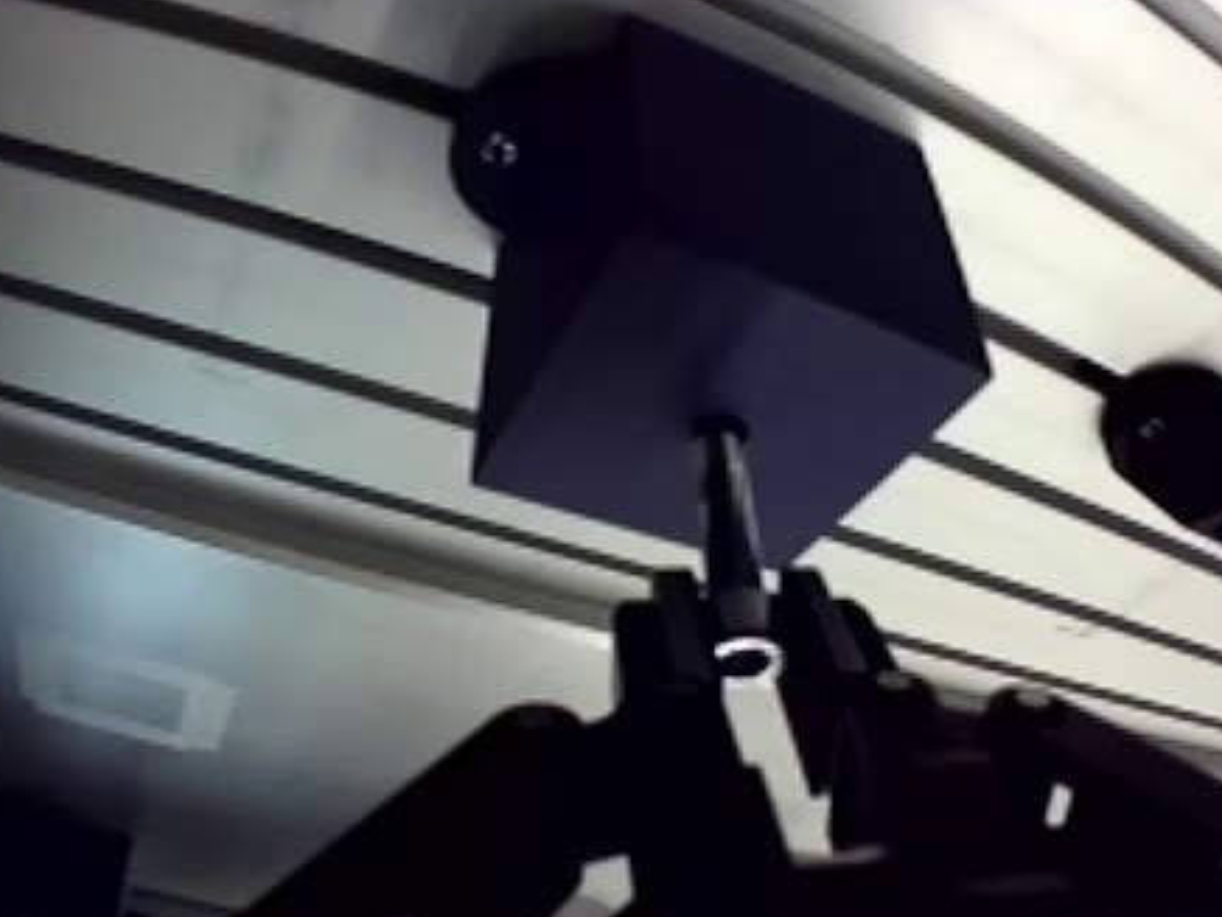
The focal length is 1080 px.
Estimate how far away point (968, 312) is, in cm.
18.9
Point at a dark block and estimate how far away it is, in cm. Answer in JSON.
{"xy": [746, 290], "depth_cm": 17.1}
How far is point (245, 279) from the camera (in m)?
0.268
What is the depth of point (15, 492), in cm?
33.0
